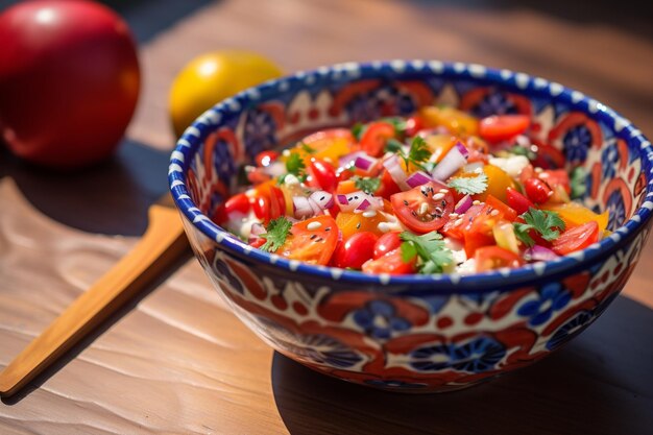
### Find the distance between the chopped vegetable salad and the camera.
roughly 48.5 cm

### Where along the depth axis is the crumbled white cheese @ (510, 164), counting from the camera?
roughly 52.0 cm

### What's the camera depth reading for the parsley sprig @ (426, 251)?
roughly 45.7 cm

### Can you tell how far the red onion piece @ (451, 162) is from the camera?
roughly 50.7 cm

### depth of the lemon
roughly 66.3 cm

